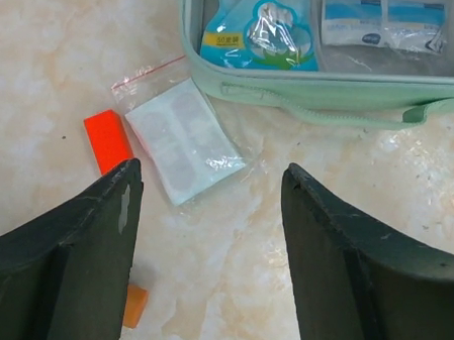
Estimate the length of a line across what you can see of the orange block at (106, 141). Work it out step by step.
True span ~ 2.8 cm
Opposite edges: (92, 146), (126, 135)
Span in pixels = sqrt((126 - 92)**2 + (146 - 135)**2) = 36 px
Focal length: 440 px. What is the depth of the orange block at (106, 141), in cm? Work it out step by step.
Depth = focal length * true span / span in pixels = 440 * 2.8 / 36 = 34.2 cm
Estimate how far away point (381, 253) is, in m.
0.075
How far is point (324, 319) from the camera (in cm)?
9.1
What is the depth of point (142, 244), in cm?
35.8
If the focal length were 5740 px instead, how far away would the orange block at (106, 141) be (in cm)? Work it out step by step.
Depth = focal length * true span / span in pixels = 5740 * 2.8 / 36 = 446.4 cm
